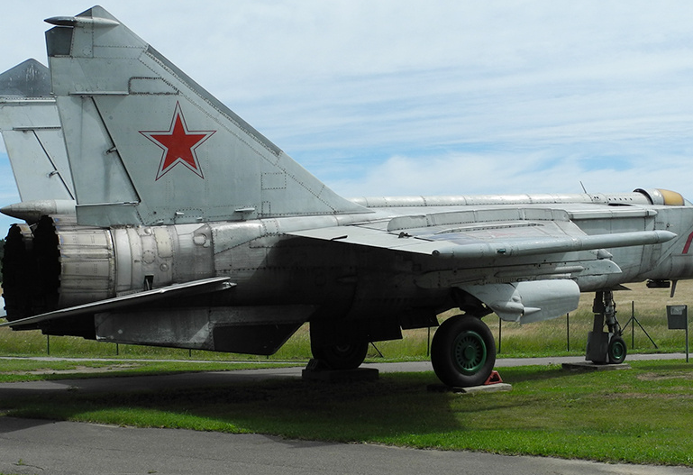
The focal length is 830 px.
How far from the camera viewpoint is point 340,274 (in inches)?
571

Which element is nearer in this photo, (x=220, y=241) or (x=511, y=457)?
(x=511, y=457)

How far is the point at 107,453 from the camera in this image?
9.93m

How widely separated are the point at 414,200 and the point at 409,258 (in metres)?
2.83

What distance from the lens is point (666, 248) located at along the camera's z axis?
60.8ft

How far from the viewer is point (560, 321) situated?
37.6 metres

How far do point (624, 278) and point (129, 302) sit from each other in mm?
11029

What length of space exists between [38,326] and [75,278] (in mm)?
1708

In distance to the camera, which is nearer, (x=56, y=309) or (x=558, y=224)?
(x=56, y=309)

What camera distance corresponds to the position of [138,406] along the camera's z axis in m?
13.8

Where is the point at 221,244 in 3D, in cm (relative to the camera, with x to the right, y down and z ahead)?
(-200, 11, 1337)

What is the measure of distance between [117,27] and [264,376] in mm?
9373

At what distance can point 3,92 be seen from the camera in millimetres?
17594

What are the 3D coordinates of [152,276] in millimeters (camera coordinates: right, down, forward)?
(-2958, 590, 12808)

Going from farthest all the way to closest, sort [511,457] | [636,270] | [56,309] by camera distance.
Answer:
[636,270] → [56,309] → [511,457]

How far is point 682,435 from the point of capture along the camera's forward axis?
35.0ft

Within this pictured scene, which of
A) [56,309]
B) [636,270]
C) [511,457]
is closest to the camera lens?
[511,457]

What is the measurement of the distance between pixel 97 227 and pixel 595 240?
7.69 metres

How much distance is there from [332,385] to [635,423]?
22.3 feet

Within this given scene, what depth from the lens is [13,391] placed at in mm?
16215

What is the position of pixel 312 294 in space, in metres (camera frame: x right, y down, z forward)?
(-0.59, 0.98, 14.37)

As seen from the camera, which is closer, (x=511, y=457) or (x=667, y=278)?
(x=511, y=457)

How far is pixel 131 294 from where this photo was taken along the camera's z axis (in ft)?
41.4
